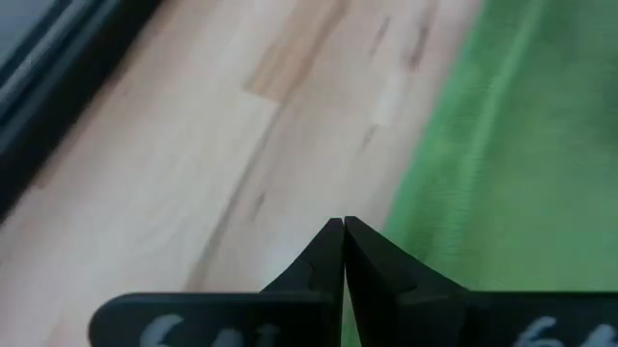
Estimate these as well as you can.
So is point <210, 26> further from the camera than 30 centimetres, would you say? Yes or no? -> No
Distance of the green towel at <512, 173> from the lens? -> 13.1 centimetres
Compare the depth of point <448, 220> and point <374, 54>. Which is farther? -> Point <374, 54>
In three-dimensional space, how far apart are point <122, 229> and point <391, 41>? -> 15.6 centimetres
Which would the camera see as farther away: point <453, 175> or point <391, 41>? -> Point <391, 41>
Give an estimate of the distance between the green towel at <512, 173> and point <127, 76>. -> 19.2 centimetres
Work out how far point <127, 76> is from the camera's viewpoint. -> 16.5 centimetres
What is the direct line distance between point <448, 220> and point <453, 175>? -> 2.0 centimetres
